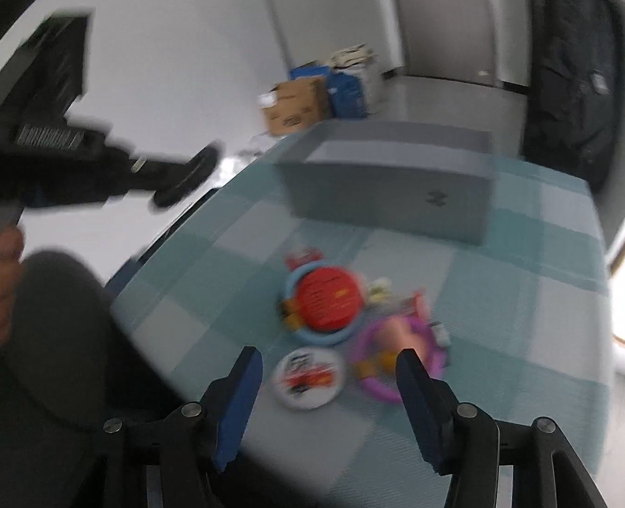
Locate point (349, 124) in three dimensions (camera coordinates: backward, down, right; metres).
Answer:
(-0.281, -0.139, 0.037)

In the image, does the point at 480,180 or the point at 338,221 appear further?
the point at 338,221

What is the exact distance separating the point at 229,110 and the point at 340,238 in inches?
43.81

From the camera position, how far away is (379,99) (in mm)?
1518

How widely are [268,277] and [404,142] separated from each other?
18.9cm

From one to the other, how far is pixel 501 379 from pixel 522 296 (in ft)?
0.216

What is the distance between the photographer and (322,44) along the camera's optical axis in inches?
54.30

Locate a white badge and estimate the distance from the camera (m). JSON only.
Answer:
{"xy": [311, 377], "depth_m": 0.155}

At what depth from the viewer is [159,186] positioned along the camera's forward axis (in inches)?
5.83

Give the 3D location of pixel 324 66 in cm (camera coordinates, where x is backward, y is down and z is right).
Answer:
(-113.9, -88.8, 4.4)

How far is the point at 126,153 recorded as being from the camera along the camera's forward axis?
117mm

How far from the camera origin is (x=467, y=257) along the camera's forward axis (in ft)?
0.643

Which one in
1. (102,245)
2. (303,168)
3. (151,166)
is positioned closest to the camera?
(151,166)

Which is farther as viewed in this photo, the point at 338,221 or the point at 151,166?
the point at 338,221

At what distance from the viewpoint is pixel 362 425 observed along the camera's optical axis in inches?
5.25

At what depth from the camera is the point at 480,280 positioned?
178 mm

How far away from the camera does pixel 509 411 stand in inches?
4.40

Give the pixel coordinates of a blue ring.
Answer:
(329, 338)

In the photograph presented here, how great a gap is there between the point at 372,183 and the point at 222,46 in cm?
117.5
